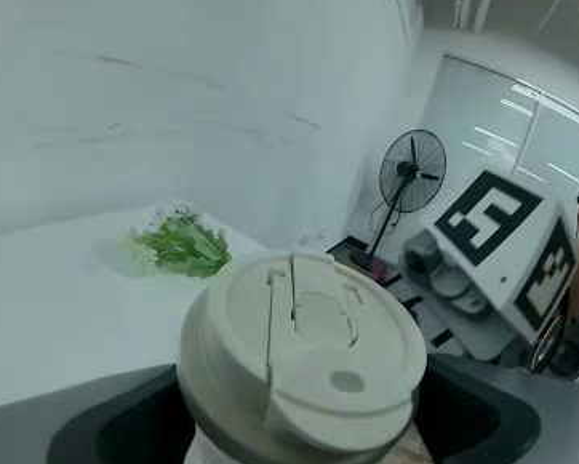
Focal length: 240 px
Of pixel column 307, row 404 and pixel column 197, row 277, the camera is closer to pixel column 307, row 404.
Of pixel column 264, row 378 and pixel column 466, row 55, the camera is closer to pixel column 264, row 378.
Of pixel column 157, row 255 and pixel column 168, row 50, the camera is closer to pixel column 157, row 255.
